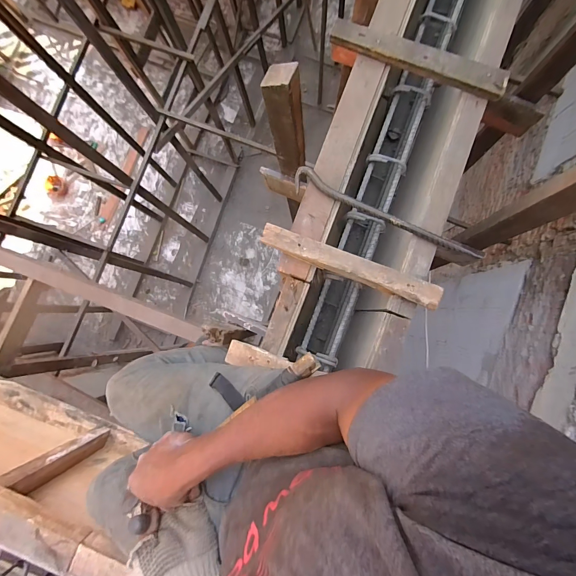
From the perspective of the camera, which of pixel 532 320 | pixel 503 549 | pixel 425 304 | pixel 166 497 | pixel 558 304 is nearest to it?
pixel 503 549

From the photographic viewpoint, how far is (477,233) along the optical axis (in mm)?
881

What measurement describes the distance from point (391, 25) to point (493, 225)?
1.711 ft

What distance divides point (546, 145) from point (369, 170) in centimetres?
209.1

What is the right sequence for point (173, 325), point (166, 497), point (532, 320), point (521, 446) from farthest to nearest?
point (532, 320), point (173, 325), point (166, 497), point (521, 446)

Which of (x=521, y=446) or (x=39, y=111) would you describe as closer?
(x=521, y=446)

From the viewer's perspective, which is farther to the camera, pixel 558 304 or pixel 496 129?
pixel 558 304

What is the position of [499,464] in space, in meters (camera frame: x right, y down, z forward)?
(0.106, 0.088, 0.153)

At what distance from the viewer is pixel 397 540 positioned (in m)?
0.159

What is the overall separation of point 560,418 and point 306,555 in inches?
54.25

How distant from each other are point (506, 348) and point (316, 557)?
1857mm

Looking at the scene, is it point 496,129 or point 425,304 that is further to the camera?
point 496,129

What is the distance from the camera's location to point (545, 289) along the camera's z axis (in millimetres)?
1494

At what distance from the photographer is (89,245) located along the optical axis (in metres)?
2.450

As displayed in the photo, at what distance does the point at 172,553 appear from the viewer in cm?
42.3

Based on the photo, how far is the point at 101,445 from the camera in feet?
3.159

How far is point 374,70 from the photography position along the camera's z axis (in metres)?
0.619

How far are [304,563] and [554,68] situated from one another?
1301mm

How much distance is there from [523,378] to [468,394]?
1.547 m

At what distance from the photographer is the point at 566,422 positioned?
1.085 metres

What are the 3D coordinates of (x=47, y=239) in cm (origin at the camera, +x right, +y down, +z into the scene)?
(-133.9, -27.2, 184.3)

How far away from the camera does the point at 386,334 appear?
0.584m

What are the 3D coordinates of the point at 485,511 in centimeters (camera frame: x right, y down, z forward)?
(9.0, 10.1, 13.9)
